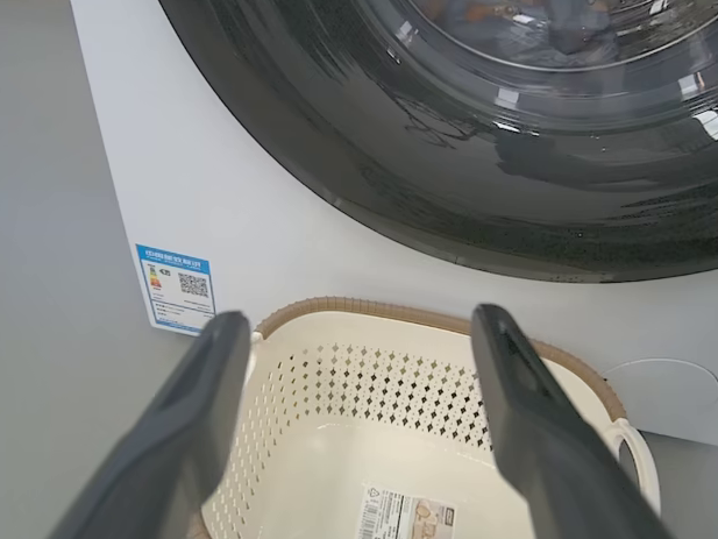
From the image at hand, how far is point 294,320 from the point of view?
0.482m

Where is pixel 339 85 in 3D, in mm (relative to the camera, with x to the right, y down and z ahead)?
(-12, -112, 339)

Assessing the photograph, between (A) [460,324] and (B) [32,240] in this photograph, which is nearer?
(A) [460,324]

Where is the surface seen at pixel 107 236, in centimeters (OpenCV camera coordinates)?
(-30.0, -3.9, 69.0)

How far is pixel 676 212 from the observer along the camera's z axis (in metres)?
0.337

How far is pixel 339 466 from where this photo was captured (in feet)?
1.757

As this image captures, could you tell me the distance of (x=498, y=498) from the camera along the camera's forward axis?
519 millimetres

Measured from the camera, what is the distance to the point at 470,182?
1.175 feet

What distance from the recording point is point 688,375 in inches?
19.24

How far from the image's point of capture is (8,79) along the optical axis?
85.5cm

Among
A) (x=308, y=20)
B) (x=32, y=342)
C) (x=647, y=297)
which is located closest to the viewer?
(x=308, y=20)

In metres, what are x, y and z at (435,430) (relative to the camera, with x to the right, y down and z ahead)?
(0.073, 0.151, 0.551)

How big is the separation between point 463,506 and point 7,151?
0.719 metres

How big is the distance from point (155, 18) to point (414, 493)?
0.432 metres

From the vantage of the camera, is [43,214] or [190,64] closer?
[190,64]

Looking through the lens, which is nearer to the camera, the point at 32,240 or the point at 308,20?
the point at 308,20

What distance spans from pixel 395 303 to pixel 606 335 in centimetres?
17.8

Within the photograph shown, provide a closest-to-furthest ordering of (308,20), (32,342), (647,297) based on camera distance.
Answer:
(308,20), (647,297), (32,342)

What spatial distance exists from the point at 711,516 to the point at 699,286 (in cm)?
25.3

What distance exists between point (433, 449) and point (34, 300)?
45.2cm

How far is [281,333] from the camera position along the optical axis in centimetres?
47.9

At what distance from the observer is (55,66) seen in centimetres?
89.5

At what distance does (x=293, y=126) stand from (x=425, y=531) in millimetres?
356
